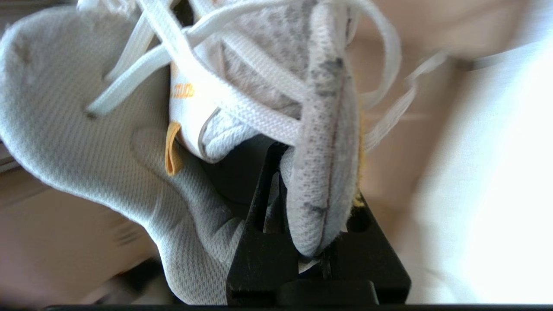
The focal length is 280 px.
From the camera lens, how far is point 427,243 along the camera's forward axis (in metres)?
0.524

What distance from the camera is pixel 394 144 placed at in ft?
1.555

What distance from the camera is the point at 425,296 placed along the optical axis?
0.589 m

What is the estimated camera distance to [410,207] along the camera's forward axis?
516 millimetres

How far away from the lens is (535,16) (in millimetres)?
311

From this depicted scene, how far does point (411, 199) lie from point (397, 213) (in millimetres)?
43

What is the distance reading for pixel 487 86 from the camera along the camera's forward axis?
366 mm

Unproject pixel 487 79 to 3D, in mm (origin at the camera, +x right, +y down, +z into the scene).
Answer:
(277, -102, 362)

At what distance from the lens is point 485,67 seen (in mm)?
357

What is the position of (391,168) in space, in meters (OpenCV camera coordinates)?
(0.205, 0.022, 0.500)

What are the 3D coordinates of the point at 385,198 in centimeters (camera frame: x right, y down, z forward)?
(20.8, 8.2, 53.5)

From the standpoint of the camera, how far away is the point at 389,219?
551 mm

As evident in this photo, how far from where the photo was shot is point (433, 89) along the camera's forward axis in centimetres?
40.1
